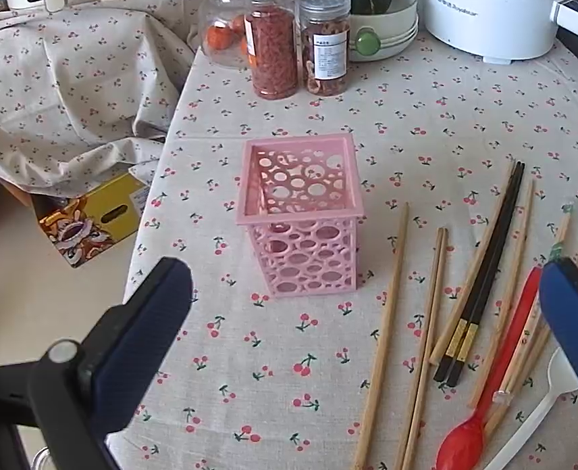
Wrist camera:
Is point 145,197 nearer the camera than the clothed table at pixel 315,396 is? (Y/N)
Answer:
N
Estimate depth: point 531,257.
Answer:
about 313 mm
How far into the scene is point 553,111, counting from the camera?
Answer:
about 420 mm
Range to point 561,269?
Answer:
about 90 mm
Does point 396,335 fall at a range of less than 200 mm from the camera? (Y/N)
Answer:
N
